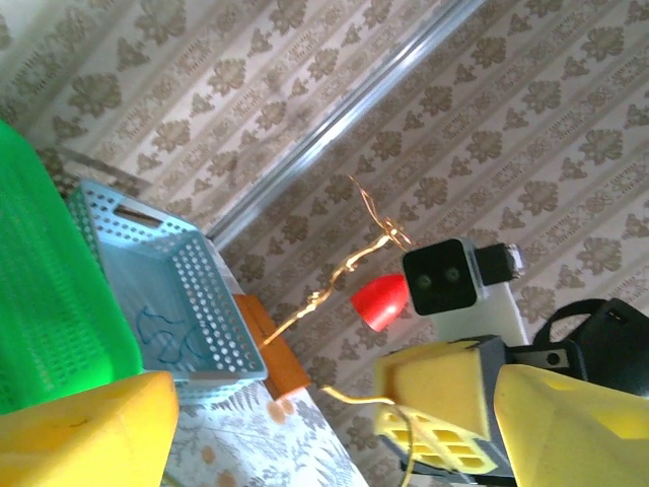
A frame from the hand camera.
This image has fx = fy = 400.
required lateral move for the green basket @ (68,342) ... left
forward distance from the gripper tips along the approach axis to the green basket @ (68,342) (centimeters) ... 21.2
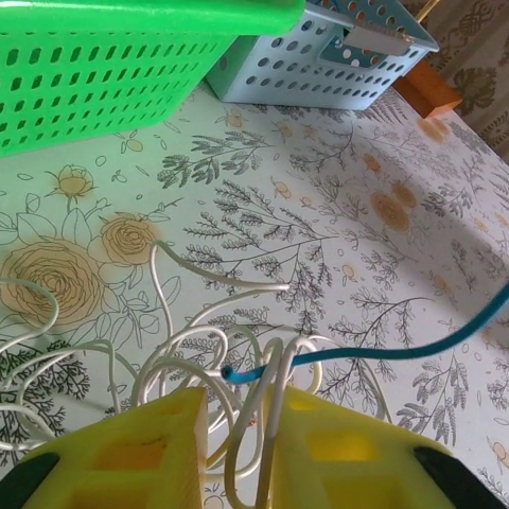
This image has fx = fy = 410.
required lateral move for the blue basket @ (346,50) ... right
forward distance from the gripper tips along the approach axis to the blue basket @ (346,50) (centimeters) ... 26.2
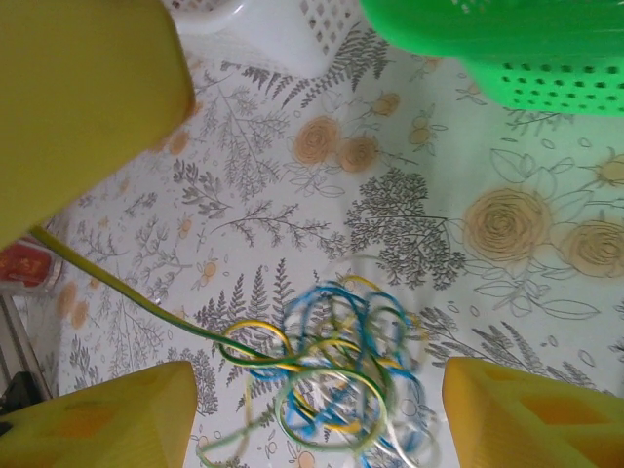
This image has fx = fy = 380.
required lateral move for the white basket @ (285,36) ... left
forward distance from the gripper tips along the approach axis to the white basket @ (285,36) (centimeters) ... 20.6
